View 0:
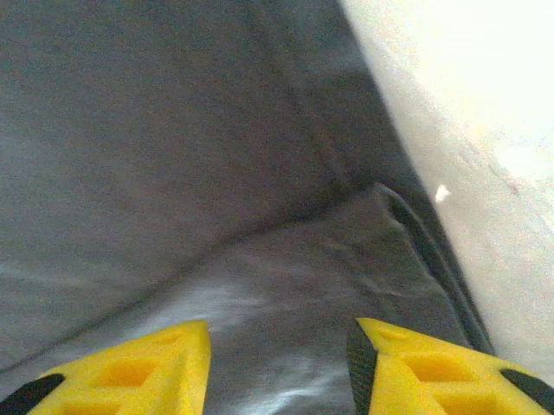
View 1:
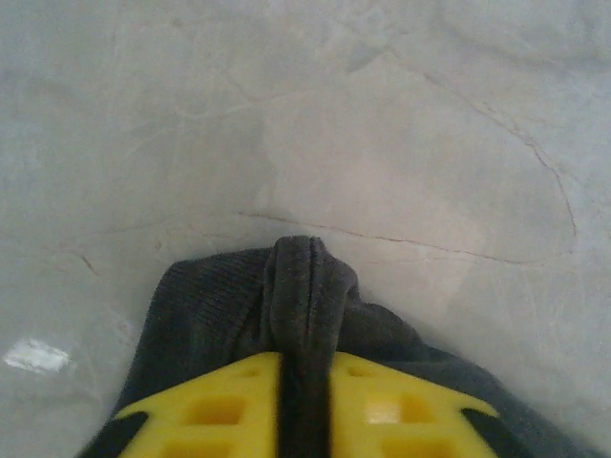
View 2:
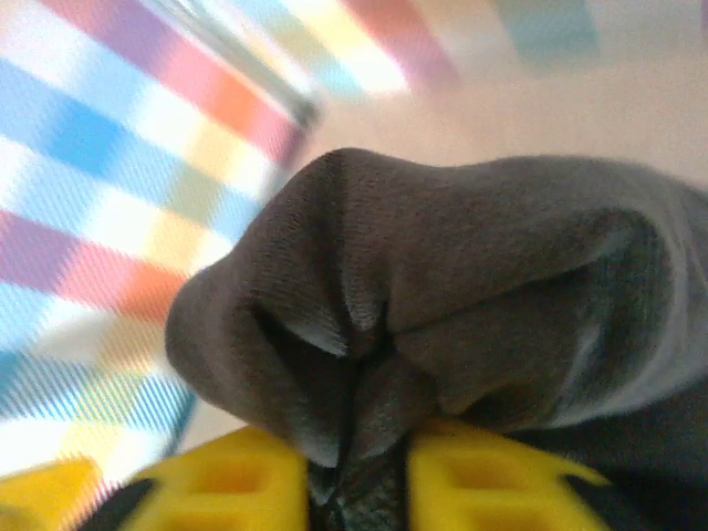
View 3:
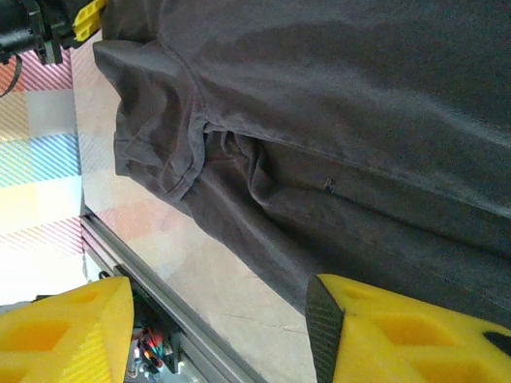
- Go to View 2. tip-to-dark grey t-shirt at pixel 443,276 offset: 0.014 meters to the right, 0.040 meters up and 0.005 meters back
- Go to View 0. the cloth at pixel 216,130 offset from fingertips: 0.020 meters to the left, 0.046 meters up and 0.044 meters forward
